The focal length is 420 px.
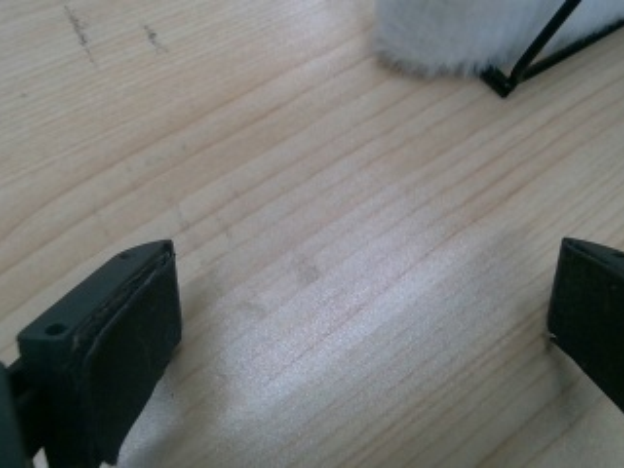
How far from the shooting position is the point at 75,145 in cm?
13.1

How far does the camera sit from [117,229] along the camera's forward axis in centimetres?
11.9

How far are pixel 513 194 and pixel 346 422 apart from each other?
76 millimetres

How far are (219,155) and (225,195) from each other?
0.014 meters

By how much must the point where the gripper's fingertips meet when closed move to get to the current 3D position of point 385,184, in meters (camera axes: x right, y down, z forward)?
(0.010, -0.022, 0.008)

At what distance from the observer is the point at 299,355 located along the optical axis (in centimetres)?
10.3

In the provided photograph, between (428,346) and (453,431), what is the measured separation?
0.064 feet

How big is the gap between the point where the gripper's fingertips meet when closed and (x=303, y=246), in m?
0.014

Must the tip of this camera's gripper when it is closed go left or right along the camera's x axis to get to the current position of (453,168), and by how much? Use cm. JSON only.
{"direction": "right", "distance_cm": 3.0}

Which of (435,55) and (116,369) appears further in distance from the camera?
(435,55)

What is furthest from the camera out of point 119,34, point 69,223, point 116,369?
point 119,34

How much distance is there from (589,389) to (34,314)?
0.453 ft

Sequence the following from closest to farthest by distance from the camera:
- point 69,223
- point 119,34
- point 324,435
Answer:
point 324,435, point 69,223, point 119,34

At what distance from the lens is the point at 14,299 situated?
0.112m

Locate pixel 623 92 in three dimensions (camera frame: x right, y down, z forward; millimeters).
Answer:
(98, -45, 131)

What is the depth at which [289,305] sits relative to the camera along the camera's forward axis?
0.354ft

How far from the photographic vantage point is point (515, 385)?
0.320 feet

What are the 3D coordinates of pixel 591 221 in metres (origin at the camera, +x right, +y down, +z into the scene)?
(0.076, -0.003, 0.114)

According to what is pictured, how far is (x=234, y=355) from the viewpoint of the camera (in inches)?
4.07

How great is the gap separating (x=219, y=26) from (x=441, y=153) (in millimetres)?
90

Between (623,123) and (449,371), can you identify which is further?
(623,123)

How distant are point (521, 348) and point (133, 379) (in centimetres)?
8.6

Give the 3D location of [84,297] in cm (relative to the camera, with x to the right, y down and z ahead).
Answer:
(-3.6, 1.0, 6.8)

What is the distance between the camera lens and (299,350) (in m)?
0.103

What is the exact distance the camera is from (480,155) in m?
0.124

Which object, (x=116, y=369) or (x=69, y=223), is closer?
(x=116, y=369)

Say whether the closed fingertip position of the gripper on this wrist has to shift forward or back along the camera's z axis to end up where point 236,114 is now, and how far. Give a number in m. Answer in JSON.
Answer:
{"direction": "forward", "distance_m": 0.020}
